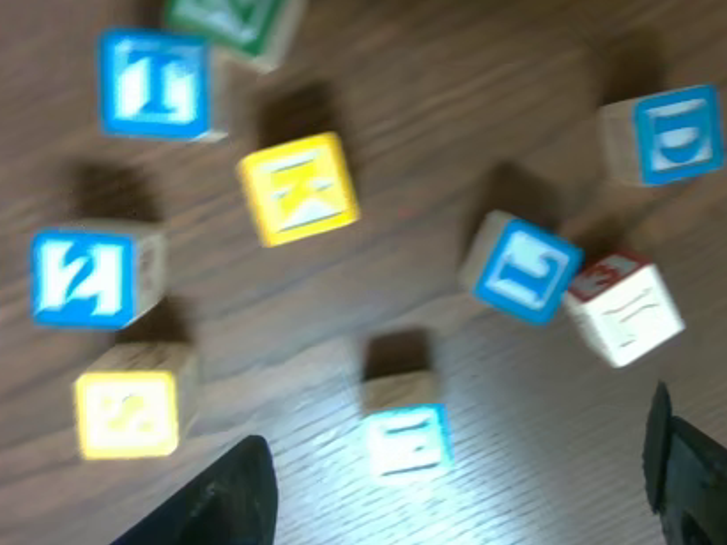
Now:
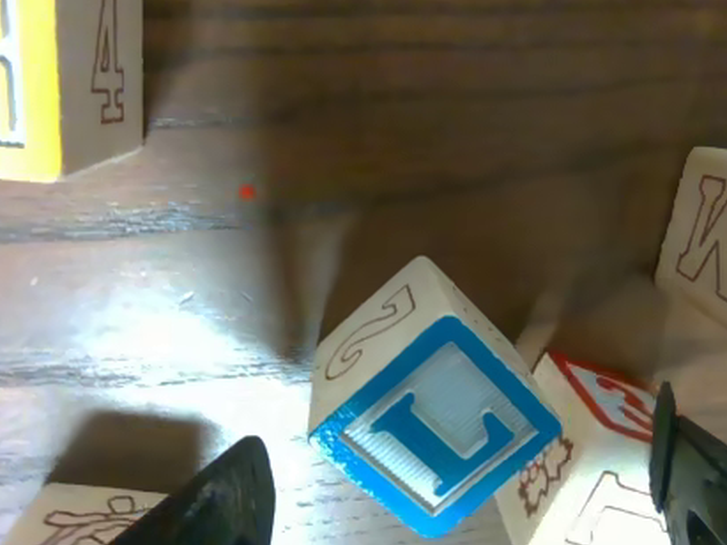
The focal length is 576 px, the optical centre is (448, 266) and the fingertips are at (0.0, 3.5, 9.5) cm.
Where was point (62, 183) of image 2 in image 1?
[355, 222]
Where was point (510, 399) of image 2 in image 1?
[552, 246]
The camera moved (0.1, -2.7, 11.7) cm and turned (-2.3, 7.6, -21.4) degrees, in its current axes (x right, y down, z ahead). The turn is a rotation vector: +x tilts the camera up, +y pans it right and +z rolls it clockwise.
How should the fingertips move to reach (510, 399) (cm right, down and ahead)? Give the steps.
Match in image 1: (552, 246)
Lens distortion: small
Without the rotation = (552, 246) rotated by (2.3, -7.6, 21.4) degrees = (481, 249)
Parallax in y = 249 - 399 = -150 px
Pixels from centre = 249 - 266 = -17 px
Depth = (focal length × move down - pixels from centre × move ahead) / parallax = (576 × (-2.7) - (-17) × 11.7) / (-150) = (-1555.2 - (-198.9)) / (-150) = -1356.3 / (-150) = 9.0 cm
Right of the camera = (x - centre x) × depth / focal length = (510 - 448) × 9.0 / 576 = 1.0 cm
Down from the camera = (y - centre y) × depth / focal length = (399 - 266) × 9.0 / 576 = 2.1 cm
Offset = (right, down, depth) - fingertips = (1.0, 2.1, 9.0) - (0.0, 3.5, 9.5) = (1.0, -1.4, -0.5) cm
If I closed now, would that point be between the fingertips? maybe
